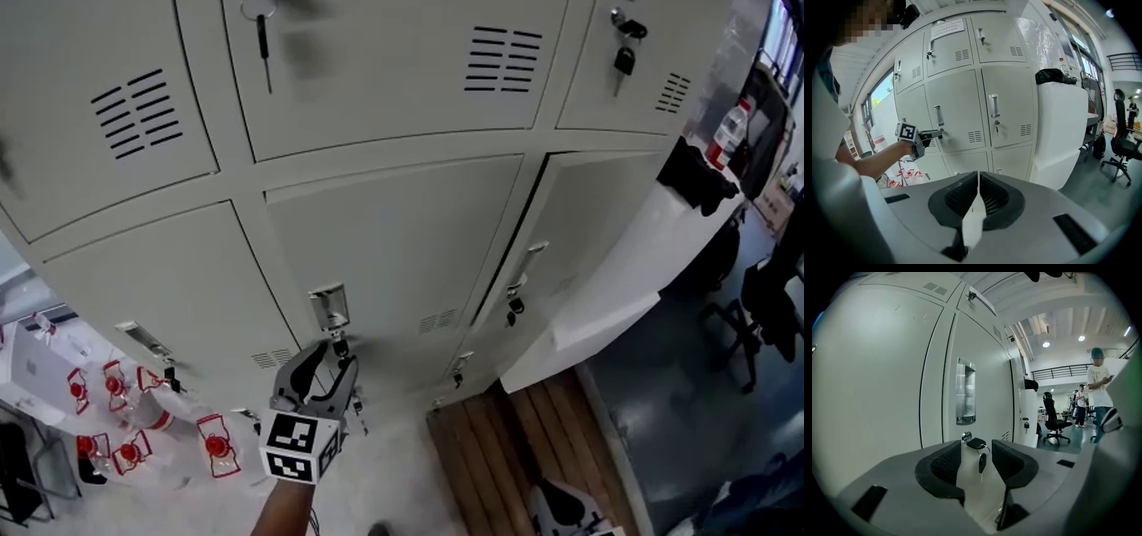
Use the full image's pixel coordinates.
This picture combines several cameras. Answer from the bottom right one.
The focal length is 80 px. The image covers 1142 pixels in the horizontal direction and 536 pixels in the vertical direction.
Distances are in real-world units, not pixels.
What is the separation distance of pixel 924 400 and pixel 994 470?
229 millimetres

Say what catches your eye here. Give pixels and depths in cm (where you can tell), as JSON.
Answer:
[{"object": "lock", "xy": [966, 436], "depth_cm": 13.1}, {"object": "black-headed key", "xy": [975, 444]}]

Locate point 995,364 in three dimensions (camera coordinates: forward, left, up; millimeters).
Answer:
(229, -58, 125)

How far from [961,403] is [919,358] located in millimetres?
95

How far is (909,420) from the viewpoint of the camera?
0.077 m

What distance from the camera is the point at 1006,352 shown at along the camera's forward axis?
12.55 inches

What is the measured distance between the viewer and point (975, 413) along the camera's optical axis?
6.07 inches

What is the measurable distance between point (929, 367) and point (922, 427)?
8.5 cm

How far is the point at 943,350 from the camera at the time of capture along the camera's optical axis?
0.109 meters

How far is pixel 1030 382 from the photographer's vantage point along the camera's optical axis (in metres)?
0.590

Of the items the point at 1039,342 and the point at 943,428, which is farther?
the point at 1039,342

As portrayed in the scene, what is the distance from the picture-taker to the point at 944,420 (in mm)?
110

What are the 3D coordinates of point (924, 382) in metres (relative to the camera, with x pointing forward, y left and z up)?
(0.092, 0.072, 0.027)

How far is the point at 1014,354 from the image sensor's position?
16.57 inches

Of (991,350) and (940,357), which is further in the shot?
(991,350)

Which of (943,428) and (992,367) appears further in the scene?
(992,367)

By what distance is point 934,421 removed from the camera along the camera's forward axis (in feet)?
0.326

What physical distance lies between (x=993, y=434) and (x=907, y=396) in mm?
202
